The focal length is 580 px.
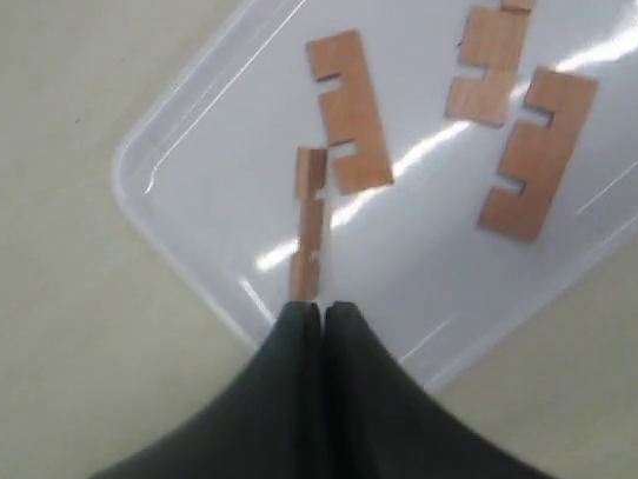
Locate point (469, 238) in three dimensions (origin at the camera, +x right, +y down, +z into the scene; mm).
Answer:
(69, -1, 265)

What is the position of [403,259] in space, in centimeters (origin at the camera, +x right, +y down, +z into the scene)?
(4.0, 0.9, 27.4)

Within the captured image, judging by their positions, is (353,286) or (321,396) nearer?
(321,396)

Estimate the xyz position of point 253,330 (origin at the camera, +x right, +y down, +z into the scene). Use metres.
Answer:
(-0.033, 0.046, 0.297)

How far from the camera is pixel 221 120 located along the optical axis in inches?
11.45

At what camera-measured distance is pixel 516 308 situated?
0.263 meters

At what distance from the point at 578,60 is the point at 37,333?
1.032 ft

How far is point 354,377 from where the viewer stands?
86 millimetres

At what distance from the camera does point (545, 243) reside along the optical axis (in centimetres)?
25.7

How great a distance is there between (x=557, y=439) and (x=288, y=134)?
18.8 cm

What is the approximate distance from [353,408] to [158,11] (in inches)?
10.71

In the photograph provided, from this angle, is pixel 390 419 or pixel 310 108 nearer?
pixel 390 419

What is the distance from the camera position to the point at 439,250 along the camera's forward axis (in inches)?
10.61

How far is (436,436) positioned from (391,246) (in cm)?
20.8

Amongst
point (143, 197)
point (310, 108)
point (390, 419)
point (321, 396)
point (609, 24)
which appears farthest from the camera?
point (143, 197)

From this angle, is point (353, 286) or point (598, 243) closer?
point (598, 243)

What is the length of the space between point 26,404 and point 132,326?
87mm

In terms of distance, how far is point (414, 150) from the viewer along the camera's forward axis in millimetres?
267

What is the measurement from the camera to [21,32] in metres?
0.319

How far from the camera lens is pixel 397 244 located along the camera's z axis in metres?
0.274

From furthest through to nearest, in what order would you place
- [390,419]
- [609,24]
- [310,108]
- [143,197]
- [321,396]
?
[143,197] > [310,108] > [609,24] > [321,396] > [390,419]

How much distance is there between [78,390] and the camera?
334mm

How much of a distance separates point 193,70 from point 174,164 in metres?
0.049
